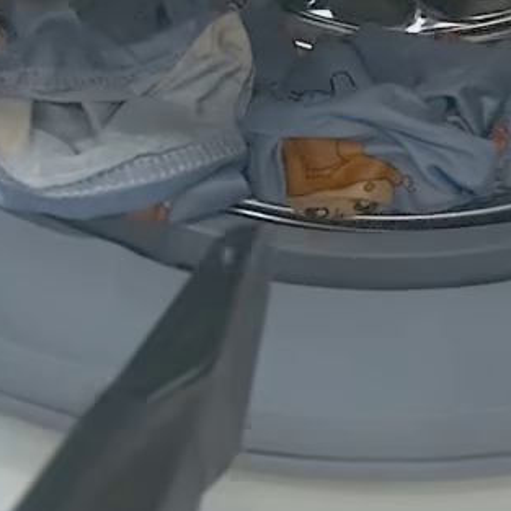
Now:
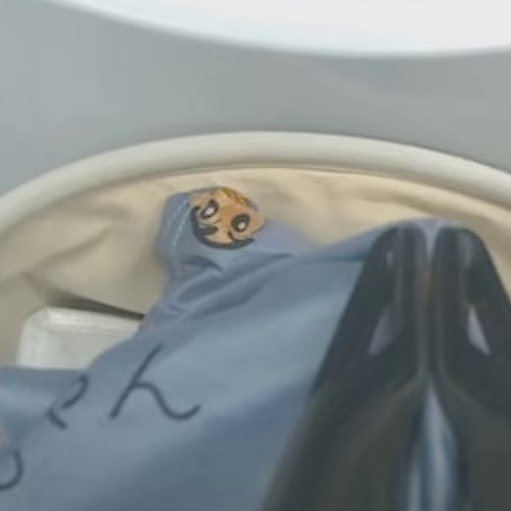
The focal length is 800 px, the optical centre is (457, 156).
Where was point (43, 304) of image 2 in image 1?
out of view
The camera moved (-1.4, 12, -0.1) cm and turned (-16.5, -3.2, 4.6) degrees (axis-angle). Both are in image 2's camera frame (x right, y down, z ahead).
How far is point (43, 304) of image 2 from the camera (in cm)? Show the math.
In image 1: out of view, so can't triangulate
Estimated depth ~ 32.1 cm
